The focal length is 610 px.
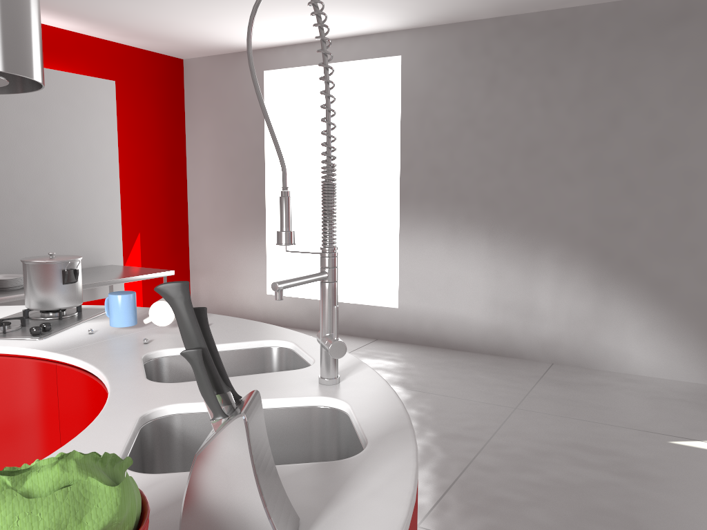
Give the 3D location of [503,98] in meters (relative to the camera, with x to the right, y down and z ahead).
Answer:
(1.14, -1.26, 4.64)

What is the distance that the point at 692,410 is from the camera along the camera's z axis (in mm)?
3688

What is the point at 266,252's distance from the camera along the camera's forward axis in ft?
19.3

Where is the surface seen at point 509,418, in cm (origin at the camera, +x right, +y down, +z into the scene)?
(90, 89, 355)

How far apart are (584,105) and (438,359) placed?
2154 mm

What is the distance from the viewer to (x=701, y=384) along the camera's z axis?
164 inches

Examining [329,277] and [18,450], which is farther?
[18,450]

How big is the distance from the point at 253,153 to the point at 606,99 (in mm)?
3141

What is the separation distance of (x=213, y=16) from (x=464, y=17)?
1883 millimetres

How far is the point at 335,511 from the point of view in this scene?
0.84m

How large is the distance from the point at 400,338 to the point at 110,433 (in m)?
4.27

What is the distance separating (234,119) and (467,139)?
2360 millimetres

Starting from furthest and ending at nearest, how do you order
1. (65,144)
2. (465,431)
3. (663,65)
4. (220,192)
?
(220,192)
(65,144)
(663,65)
(465,431)

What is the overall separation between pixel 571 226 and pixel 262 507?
13.7 ft

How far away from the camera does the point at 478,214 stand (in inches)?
190

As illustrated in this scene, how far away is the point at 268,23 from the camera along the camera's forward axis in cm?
480

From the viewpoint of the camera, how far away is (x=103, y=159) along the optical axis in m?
5.04

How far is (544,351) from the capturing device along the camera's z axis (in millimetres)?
4690

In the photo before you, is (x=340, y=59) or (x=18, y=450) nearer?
(x=18, y=450)

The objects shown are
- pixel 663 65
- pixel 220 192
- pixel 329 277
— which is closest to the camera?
pixel 329 277

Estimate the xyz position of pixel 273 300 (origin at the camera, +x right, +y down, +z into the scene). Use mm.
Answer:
(-769, 343, 5905)

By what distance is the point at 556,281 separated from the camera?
4588 millimetres

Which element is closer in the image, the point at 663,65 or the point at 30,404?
the point at 30,404
